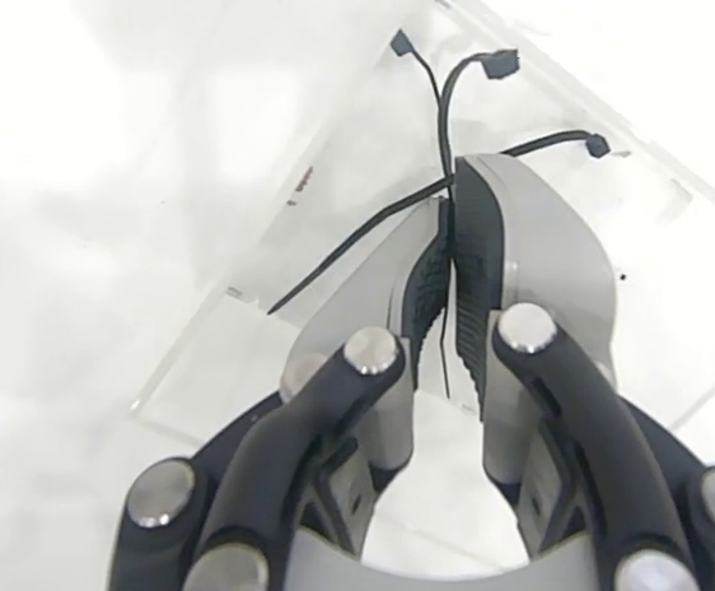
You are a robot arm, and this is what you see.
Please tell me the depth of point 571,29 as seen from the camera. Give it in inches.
Roughly 4.3 in from the viewpoint.
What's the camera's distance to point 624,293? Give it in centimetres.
I'd estimate 14.6 cm.
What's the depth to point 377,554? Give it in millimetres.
I'd say 207 mm.
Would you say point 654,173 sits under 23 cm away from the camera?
yes
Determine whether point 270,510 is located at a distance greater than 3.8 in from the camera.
no
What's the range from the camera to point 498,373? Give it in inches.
The camera is 3.2 in from point 498,373.
